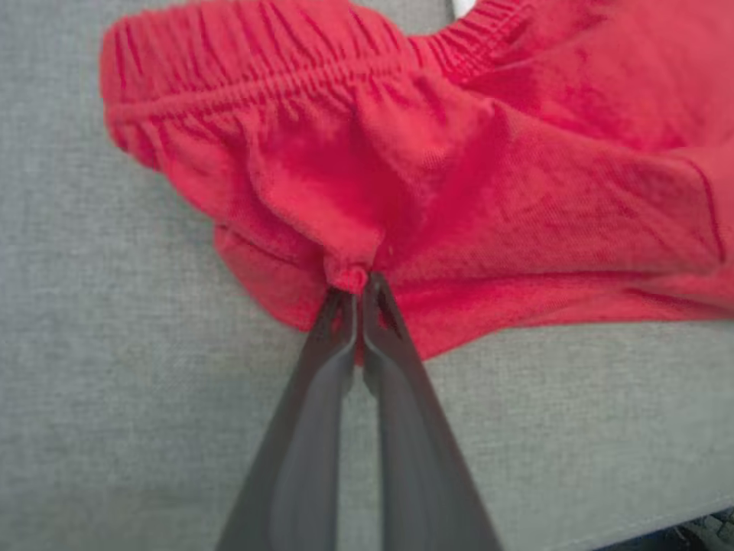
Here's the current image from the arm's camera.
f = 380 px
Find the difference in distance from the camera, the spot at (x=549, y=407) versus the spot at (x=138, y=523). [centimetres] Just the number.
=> 2.9
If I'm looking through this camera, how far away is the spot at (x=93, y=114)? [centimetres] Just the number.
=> 10.2
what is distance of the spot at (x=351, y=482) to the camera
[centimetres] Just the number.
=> 11.0
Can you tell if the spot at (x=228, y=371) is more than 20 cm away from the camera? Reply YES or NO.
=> NO.
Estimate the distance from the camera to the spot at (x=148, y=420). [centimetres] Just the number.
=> 9.9
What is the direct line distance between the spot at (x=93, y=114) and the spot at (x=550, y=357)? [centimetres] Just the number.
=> 16.2
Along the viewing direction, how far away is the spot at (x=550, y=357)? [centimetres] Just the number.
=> 12.7
